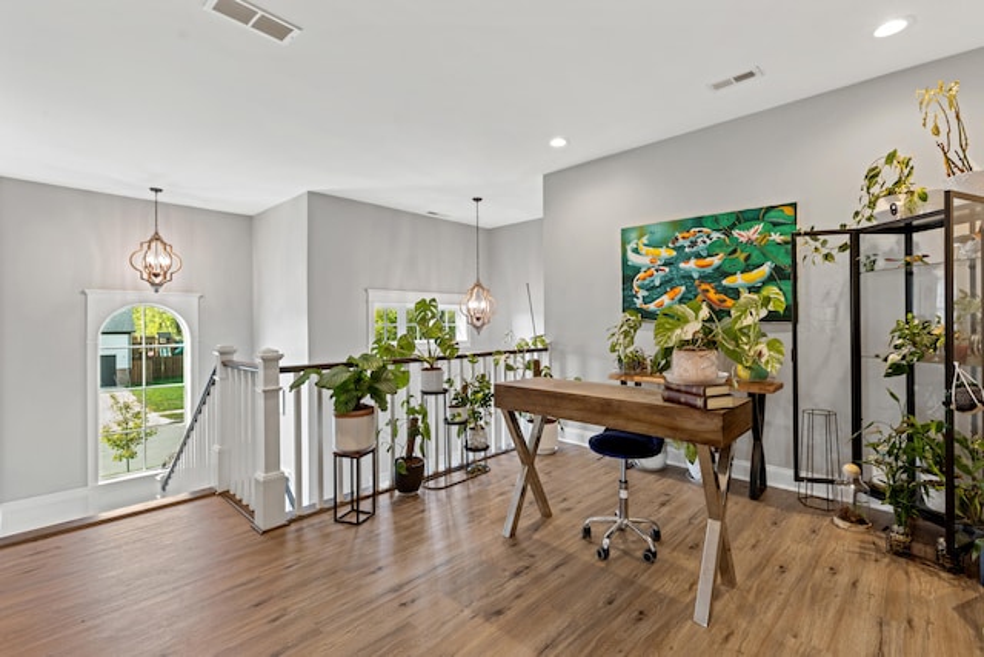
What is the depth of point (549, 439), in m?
4.211
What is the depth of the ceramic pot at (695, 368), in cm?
190.0
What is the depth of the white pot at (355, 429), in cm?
280.1
